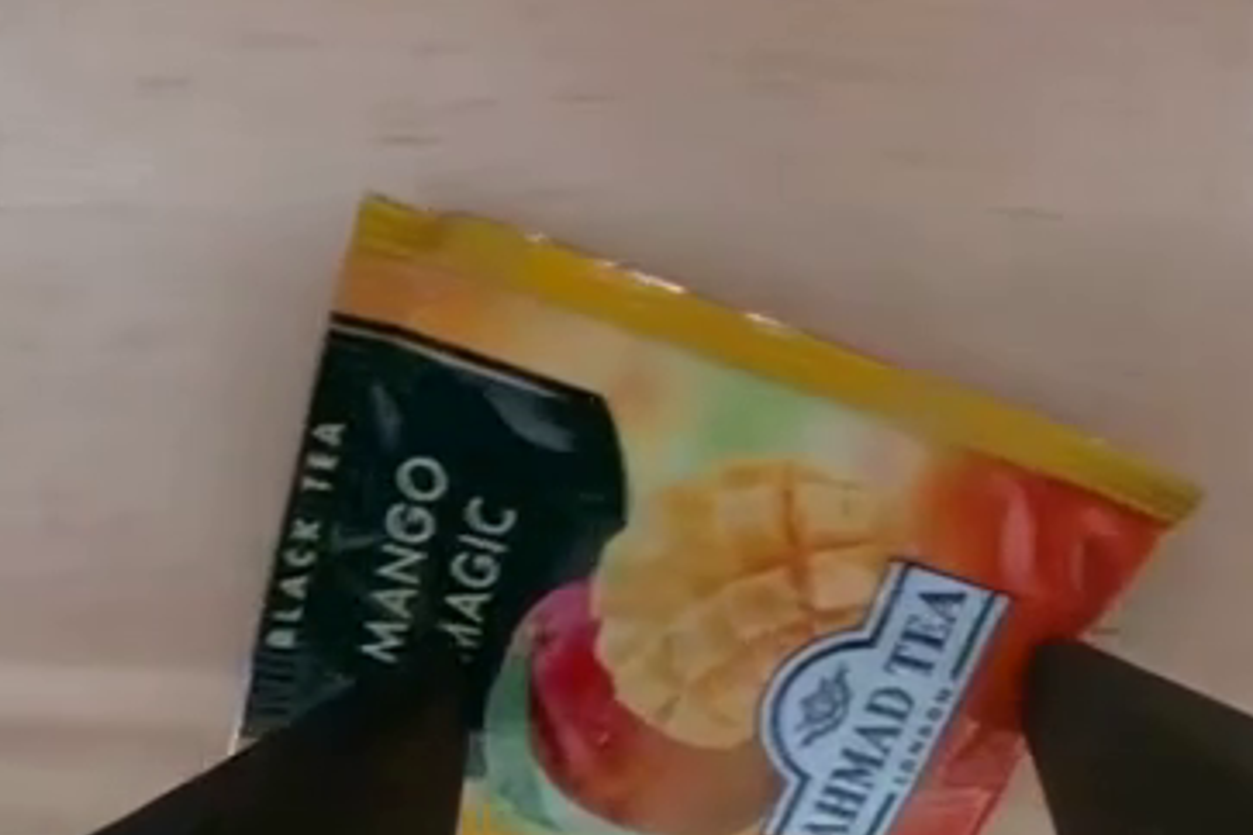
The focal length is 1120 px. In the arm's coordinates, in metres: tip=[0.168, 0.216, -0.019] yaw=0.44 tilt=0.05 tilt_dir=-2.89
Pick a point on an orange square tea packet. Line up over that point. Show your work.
Orange square tea packet: at (723, 539)
Spot straight below the gripper: (761, 698)
Gap right in the image ≈ -0.004 m
Gap up in the image ≈ 0.018 m
Image right, in the arm's axes = (cos(yaw), sin(yaw)) = (cos(0.44), sin(0.44)) = (0.905, 0.426)
Image up, in the arm's axes = (-sin(yaw), cos(yaw)) = (-0.426, 0.905)
Move = gap right * image right + gap up * image up = -0.004 * (0.905, 0.426) + 0.018 * (-0.426, 0.905) = (-0.011, 0.015) m
Goal = tip + move = (0.168, 0.216) + (-0.011, 0.015) = (0.157, 0.231) m
Distance to move = sqrt((-0.011)^2 + 0.015^2) = 0.019 m
Lined up before the move (within 0.02 m)? 0.019 < 0.02, so yes
